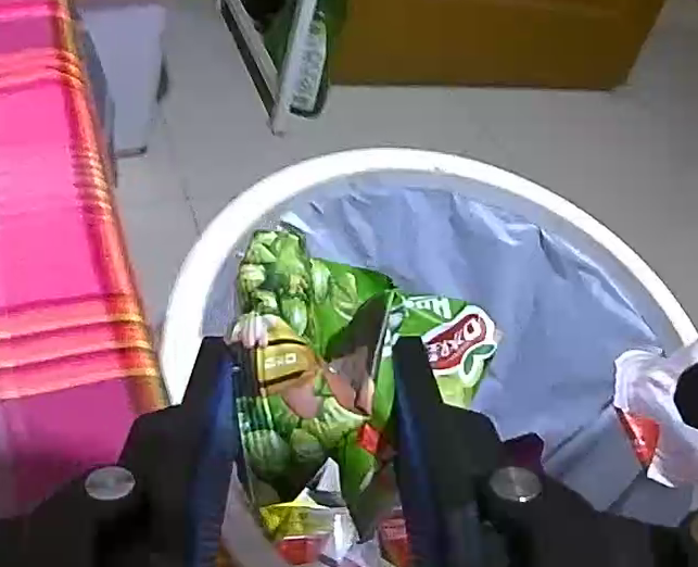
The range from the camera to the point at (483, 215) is 13.2 inches.
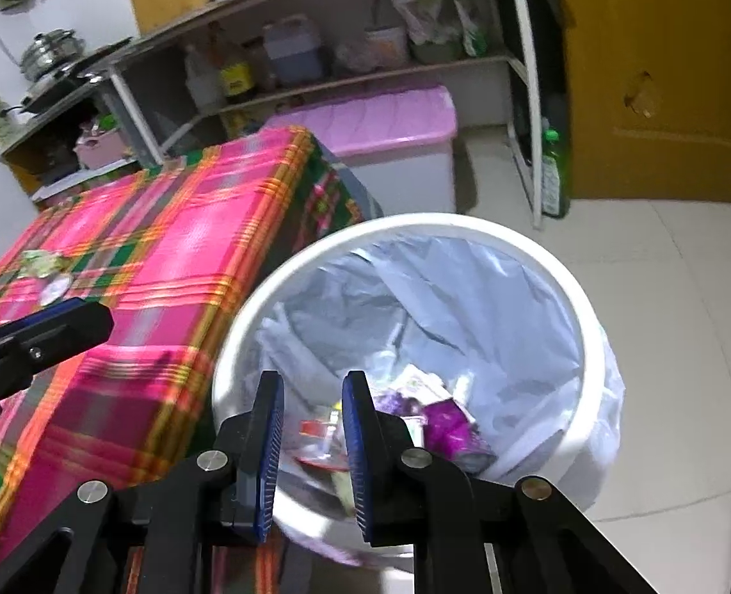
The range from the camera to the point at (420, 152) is 31.9 inches.
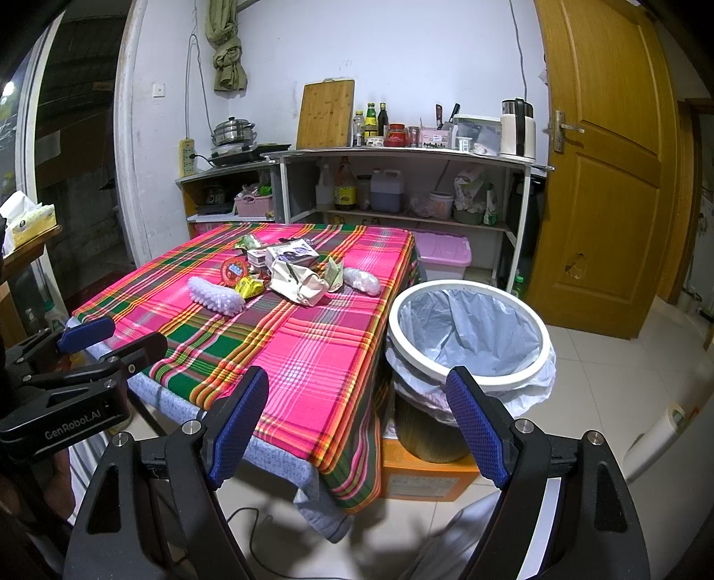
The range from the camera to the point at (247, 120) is 57.4 inches.
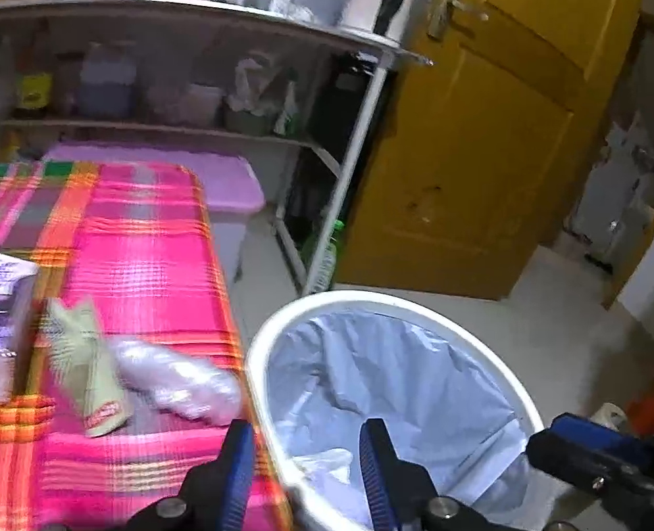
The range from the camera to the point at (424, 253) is 52.1 inches.
